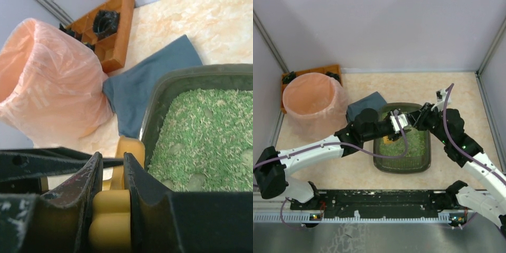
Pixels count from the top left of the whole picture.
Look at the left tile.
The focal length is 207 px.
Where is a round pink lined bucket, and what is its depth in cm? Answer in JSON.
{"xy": [42, 79], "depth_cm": 39.6}
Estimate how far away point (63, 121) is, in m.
0.458
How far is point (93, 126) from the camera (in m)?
0.534
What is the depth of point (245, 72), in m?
0.264
